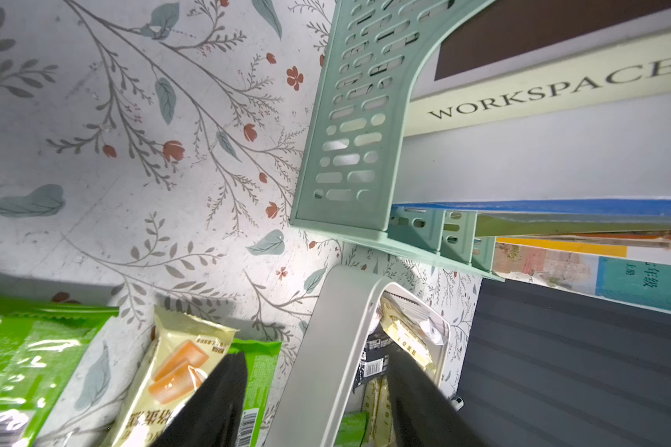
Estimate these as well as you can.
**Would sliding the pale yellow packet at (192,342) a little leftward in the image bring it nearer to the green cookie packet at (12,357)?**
yes

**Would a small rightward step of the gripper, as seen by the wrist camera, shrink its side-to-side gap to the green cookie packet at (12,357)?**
no

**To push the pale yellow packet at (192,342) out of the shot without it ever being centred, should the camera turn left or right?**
right

